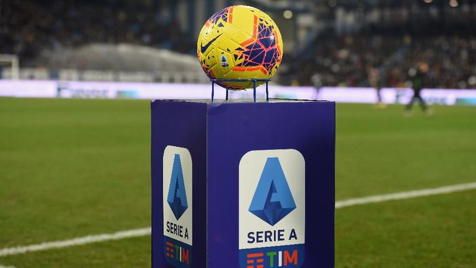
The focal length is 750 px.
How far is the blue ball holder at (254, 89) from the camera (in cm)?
385.0
